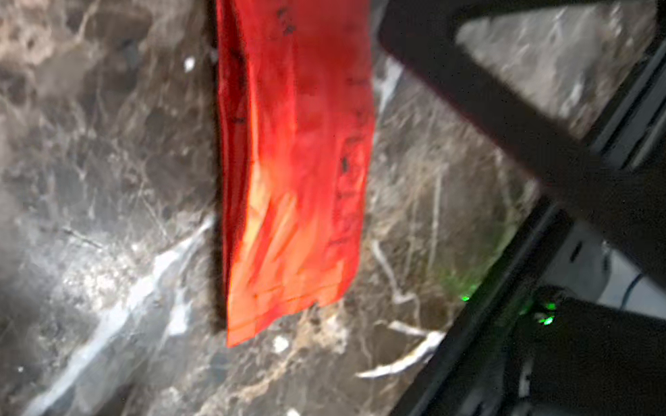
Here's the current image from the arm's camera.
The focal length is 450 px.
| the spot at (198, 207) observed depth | 11.3 cm |
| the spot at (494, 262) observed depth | 24.6 cm |
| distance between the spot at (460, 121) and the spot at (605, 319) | 10.4 cm |
